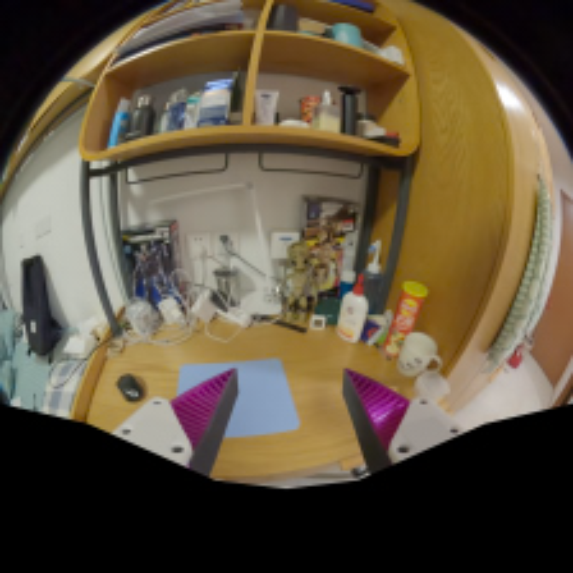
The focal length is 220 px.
Does the camera see the spot at pixel (374, 162) from a shorter distance than the spot at pixel (193, 321)? (Y/N) Answer: Y
Need depth of the spot at pixel (162, 369) from the camera. A rough figure will do. Don't use digits. Answer: forty-nine centimetres
Estimate how far from the lens the wooden counter at (315, 379) is. A rough figure will do. Don't use digits. Answer: fifty-one centimetres
